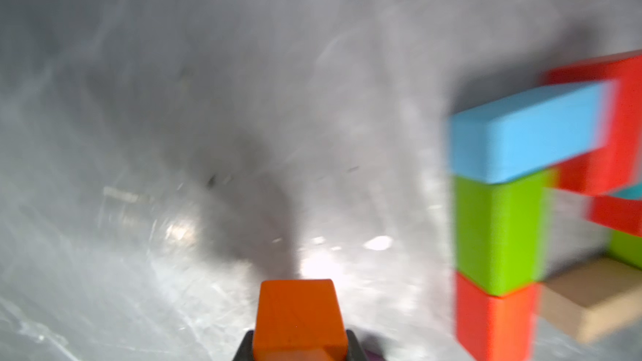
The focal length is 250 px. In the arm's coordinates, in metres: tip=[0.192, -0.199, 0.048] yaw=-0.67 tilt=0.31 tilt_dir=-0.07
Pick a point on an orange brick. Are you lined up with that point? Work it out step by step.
Orange brick: at (496, 321)
Where the gripper would land: (309, 341)
Gap right in the picture ≈ 0.112 m
Gap up in the picture ≈ -0.026 m (measured parallel to the ground, though from here the point appears above the landing spot)
Picture right, in the arm's axes = (cos(yaw), sin(yaw)) = (cos(-0.67), sin(-0.67)) = (0.784, -0.621)
Picture up, in the arm's axes = (-sin(yaw), cos(yaw)) = (0.621, 0.784)
Move = gap right × picture right + gap up × picture up = 0.112 × (0.784, -0.621) + (-0.026) × (0.621, 0.784) = (0.072, -0.090) m
Target = tip + move = (0.192, -0.199) + (0.072, -0.090) = (0.264, -0.289) m
Length of the move = √(0.072² + (-0.090)²) = 0.115 m
Lined up (within 0.02 m)? 0.115 ≥ 0.02, so no
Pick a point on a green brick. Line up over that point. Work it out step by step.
Green brick: at (500, 213)
Where the gripper would land: (309, 341)
Gap right in the picture ≈ 0.097 m
Gap up in the picture ≈ 0.036 m
Picture right, in the arm's axes = (cos(yaw), sin(yaw)) = (cos(-0.67), sin(-0.67)) = (0.784, -0.621)
Picture up, in the arm's axes = (-sin(yaw), cos(yaw)) = (0.621, 0.784)
Move = gap right × picture right + gap up × picture up = 0.097 × (0.784, -0.621) + 0.036 × (0.621, 0.784) = (0.098, -0.032) m
Target = tip + move = (0.192, -0.199) + (0.098, -0.032) = (0.290, -0.231) m
Length of the move = √(0.098² + (-0.032)²) = 0.103 m
Already lined up (within 0.02 m)? 0.103 ≥ 0.02, so no
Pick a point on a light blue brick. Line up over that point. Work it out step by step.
Light blue brick: at (530, 130)
Where the gripper would land: (309, 341)
Gap right in the picture ≈ 0.102 m
Gap up in the picture ≈ 0.073 m
Picture right, in the arm's axes = (cos(yaw), sin(yaw)) = (cos(-0.67), sin(-0.67)) = (0.784, -0.621)
Picture up, in the arm's axes = (-sin(yaw), cos(yaw)) = (0.621, 0.784)
Move = gap right × picture right + gap up × picture up = 0.102 × (0.784, -0.621) + 0.073 × (0.621, 0.784) = (0.125, -0.006) m
Target = tip + move = (0.192, -0.199) + (0.125, -0.006) = (0.317, -0.205) m
Length of the move = √(0.125² + (-0.006)²) = 0.125 m
Already lined up (within 0.02 m)? 0.125 ≥ 0.02, so no
